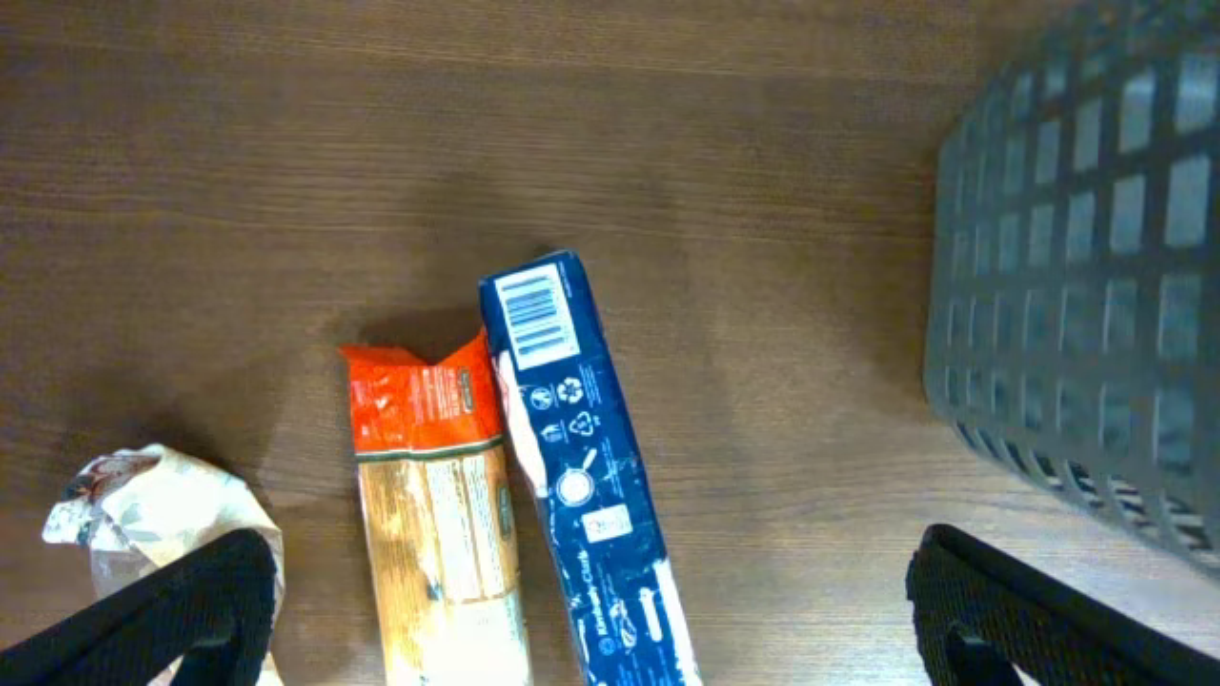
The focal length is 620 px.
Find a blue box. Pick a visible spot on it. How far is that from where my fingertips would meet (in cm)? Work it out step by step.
Where the fingertips would meet: at (605, 563), depth: about 9.5 cm
Blue box: at (565, 408), depth: about 29.7 cm
Forward = object depth - fingertip depth = 29.7 - 9.5 = 20.2 cm
Right of the fingertips: about -2.1 cm
Down from the fingertips: about -0.3 cm
Straight-line distance = sqrt(forward^2 + right^2 + down^2) = sqrt(20.2^2 + (-2.1)^2 + (-0.3)^2) = 20.3 cm
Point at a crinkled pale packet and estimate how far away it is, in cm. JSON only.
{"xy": [149, 504], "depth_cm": 30.2}
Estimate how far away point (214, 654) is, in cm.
7.0
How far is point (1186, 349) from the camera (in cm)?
17.9
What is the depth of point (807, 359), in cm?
38.0
